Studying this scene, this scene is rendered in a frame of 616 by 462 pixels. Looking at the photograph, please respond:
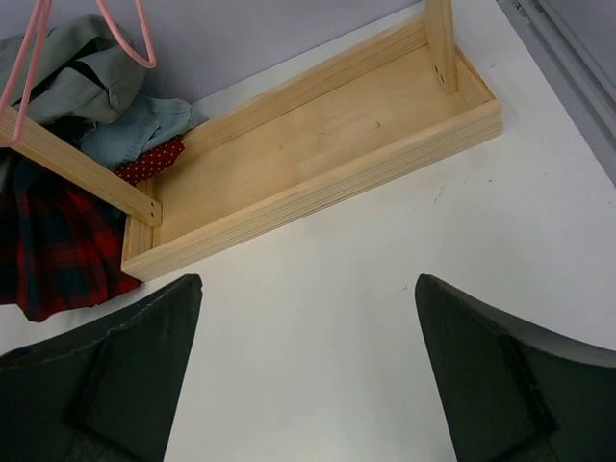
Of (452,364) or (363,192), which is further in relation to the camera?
(363,192)

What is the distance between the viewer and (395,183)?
50.9 centimetres

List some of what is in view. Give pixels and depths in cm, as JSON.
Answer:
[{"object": "red dotted scrap", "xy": [149, 159], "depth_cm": 62.4}]

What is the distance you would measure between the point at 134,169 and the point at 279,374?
1.352 feet

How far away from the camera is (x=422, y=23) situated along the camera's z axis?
0.573m

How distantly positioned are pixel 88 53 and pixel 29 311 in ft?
1.291

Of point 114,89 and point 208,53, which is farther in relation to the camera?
point 208,53

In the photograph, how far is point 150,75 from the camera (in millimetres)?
738

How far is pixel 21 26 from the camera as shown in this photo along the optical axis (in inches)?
25.09

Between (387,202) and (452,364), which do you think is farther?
(387,202)

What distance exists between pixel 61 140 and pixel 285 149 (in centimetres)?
31.8

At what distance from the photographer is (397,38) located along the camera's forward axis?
58.5cm

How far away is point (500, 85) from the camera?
518 millimetres

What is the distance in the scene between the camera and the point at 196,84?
76.8 cm

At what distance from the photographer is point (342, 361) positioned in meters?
0.428

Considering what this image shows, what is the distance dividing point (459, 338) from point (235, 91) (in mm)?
751

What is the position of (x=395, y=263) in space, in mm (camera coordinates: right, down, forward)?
(101, 34, 458)

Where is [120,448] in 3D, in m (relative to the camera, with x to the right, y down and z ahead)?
(-0.045, 0.050, 0.088)
